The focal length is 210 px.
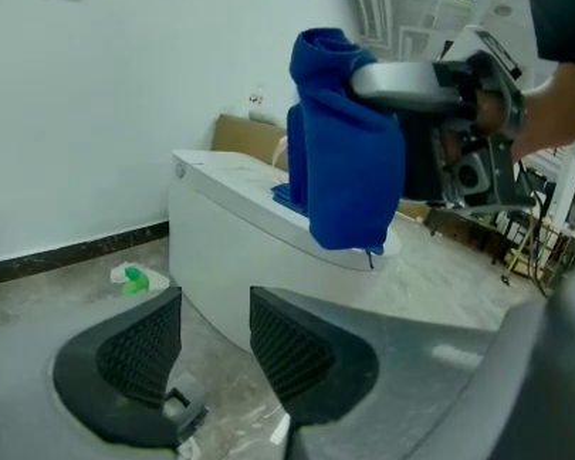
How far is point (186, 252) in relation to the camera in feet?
2.13

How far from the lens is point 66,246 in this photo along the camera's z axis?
20.33 inches

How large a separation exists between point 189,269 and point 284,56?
1.43m

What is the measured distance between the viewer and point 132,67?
17.24 inches

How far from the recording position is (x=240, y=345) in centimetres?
64.1

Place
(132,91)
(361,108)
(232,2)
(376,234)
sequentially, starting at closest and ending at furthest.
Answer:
(361,108), (376,234), (132,91), (232,2)

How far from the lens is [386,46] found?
2777 mm

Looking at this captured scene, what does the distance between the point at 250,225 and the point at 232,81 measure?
83.8 centimetres

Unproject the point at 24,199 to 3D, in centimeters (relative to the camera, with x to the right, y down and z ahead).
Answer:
(-75.9, -4.2, 32.6)

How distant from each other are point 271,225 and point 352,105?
0.35 meters

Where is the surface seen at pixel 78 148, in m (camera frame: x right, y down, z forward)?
(-0.635, -0.231, 0.421)

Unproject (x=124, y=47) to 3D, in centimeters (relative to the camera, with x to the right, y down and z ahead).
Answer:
(-47.7, -56.5, 37.6)

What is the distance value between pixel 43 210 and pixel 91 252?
27.2 centimetres

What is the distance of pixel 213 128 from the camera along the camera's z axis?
923 mm

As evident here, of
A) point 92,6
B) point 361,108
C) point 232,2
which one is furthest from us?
point 232,2

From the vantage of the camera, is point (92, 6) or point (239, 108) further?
point (239, 108)

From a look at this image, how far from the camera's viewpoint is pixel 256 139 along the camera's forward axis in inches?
33.83

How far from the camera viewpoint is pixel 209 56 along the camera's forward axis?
26.78 inches

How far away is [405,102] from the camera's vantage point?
0.402ft

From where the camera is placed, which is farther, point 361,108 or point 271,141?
point 271,141

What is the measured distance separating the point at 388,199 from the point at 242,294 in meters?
0.49

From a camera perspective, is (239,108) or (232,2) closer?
(232,2)

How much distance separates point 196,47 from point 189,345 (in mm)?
1099
